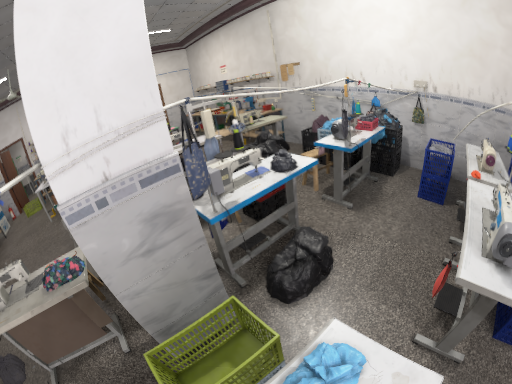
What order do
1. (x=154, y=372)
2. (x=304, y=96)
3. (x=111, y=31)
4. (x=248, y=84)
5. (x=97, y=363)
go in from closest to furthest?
(x=111, y=31), (x=154, y=372), (x=97, y=363), (x=304, y=96), (x=248, y=84)

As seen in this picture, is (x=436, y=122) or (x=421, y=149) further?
(x=421, y=149)

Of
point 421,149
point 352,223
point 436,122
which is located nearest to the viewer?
point 352,223

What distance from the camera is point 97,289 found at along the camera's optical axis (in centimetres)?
163.7

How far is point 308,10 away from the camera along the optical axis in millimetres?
3111

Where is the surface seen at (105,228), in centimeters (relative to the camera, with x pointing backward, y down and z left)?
(-74.9, 14.6, 60.1)

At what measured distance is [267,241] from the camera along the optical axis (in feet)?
6.694

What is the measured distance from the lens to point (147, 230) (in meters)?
0.879

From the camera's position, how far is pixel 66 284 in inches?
35.16

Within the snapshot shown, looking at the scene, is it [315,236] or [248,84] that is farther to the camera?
[248,84]

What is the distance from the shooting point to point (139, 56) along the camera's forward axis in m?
0.662

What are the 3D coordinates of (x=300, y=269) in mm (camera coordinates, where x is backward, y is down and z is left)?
(-1518, 554, -318)

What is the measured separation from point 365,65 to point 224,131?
2.613m

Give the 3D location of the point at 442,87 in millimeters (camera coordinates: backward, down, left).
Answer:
(-2166, -1490, -2659)

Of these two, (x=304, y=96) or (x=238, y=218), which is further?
(x=304, y=96)

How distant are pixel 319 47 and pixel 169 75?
5.483 metres

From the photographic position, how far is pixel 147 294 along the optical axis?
0.943 metres

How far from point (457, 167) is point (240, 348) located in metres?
3.675

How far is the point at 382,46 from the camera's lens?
256.9 centimetres

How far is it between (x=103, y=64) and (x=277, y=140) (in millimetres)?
1875

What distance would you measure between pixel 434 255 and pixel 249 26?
5.539 m

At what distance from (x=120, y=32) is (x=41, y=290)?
1.477 metres

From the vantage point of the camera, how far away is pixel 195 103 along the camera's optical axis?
25.103 ft
